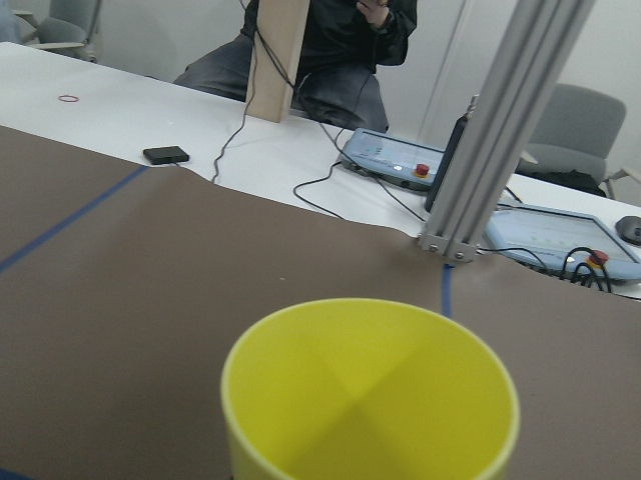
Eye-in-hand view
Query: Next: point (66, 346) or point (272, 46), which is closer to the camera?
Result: point (66, 346)
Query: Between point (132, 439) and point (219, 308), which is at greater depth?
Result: point (219, 308)
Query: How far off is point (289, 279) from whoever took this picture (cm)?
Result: 47.1 cm
